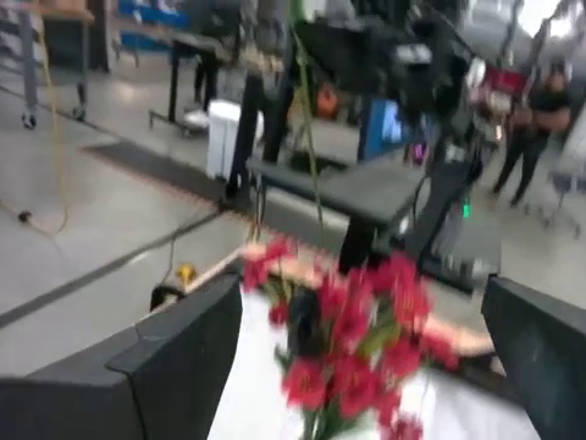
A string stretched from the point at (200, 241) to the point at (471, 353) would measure 224cm.
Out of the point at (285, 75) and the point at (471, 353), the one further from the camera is the point at (285, 75).
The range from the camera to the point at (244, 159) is 328cm.
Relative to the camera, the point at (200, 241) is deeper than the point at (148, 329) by 270cm.
